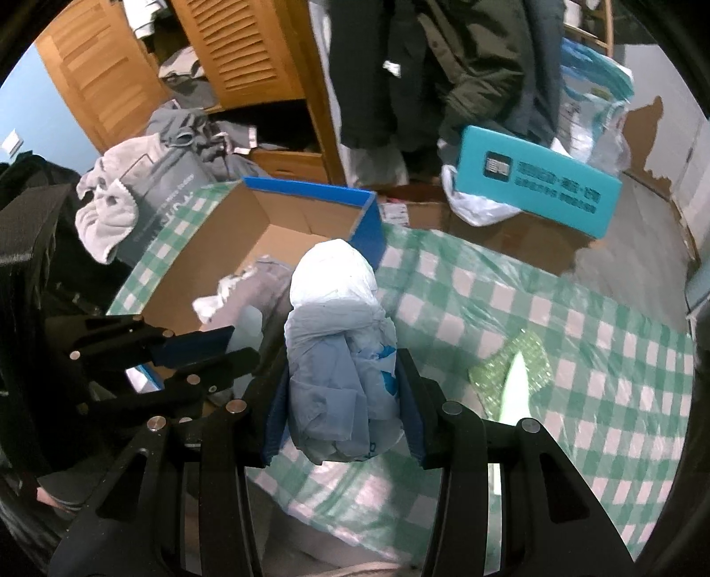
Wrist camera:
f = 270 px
**What's the z-distance of the green sponge at (538, 364) from the camera in millimetres?**
256

**If you measured from the camera, would the spot at pixel (271, 407) or the box at (266, 222) be closer?**
spot at pixel (271, 407)

**How far does the camera sit from the spot at pixel (505, 153) in millimetres?**
382

**What's the depth to the spot at pixel (408, 369) in millimetres?**
97

**Let me know the depth of the spot at pixel (166, 331). Report lengths in millimetres.**
139

**i need the depth for the spot at pixel (285, 415)
Report lengths in millimetres.**
90

